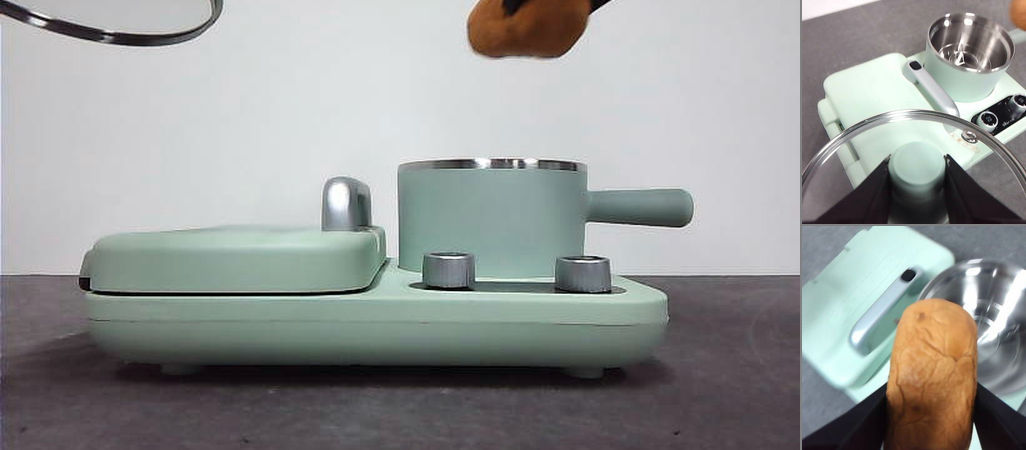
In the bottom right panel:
Let me know whether pixel column 828, row 385 is farther from the camera than 26 inches.
A: No
B: Yes
-> A: No
How far is pixel column 986, row 253 from me, looking through this camera?
A: 16 inches
B: 74 inches
C: 35 inches
D: 8 inches
-> A: 16 inches
What is the distance between the camera and the potato at pixel column 933, row 375?
A: 14 inches
B: 7 inches
C: 26 inches
D: 4 inches
-> D: 4 inches
What's the as-the-crow-flies distance from the potato at pixel column 933, row 375 to the steamer at pixel column 1005, row 324?
A: 7 inches
B: 13 inches
C: 4 inches
-> A: 7 inches
Please tell me the depth of the steamer at pixel column 1005, row 324 as seen from the camera.
A: 7 inches
B: 15 inches
C: 21 inches
D: 10 inches
-> D: 10 inches
How far into the scene is pixel column 871, row 365, counting from the camera?
A: 3 inches
B: 12 inches
C: 1 inch
D: 6 inches
-> B: 12 inches
